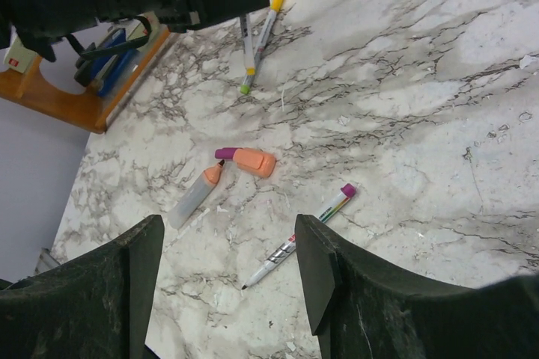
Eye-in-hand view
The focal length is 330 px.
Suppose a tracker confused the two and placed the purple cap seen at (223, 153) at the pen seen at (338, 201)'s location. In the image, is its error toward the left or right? Right.
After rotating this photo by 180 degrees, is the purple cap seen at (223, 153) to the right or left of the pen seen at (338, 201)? Right.
